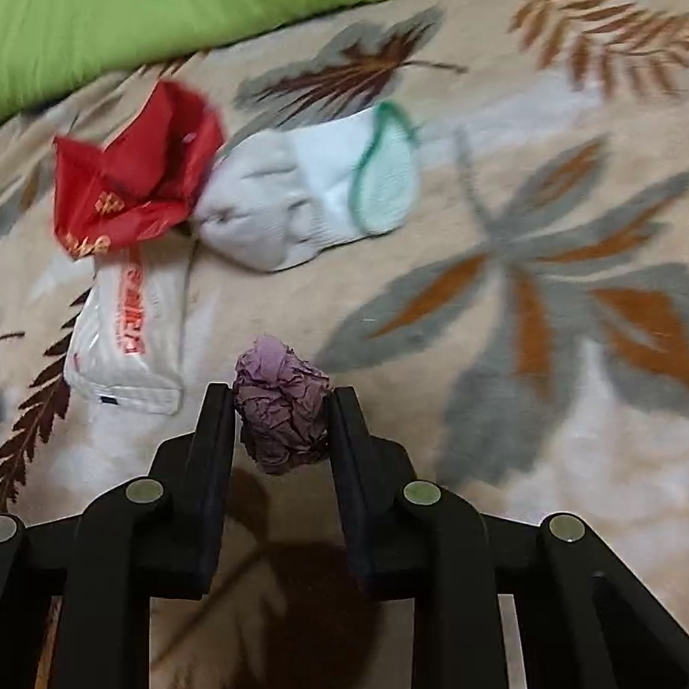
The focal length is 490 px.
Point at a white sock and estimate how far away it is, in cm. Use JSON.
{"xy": [309, 195], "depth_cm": 19.6}
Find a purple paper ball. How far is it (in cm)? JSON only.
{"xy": [283, 413], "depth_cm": 11.7}
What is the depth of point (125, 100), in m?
0.39
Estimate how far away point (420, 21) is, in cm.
28.4
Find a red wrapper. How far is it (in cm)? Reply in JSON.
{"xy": [128, 183], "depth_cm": 18.9}
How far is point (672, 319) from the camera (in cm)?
12.2
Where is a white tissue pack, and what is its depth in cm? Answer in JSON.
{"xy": [132, 340], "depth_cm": 18.9}
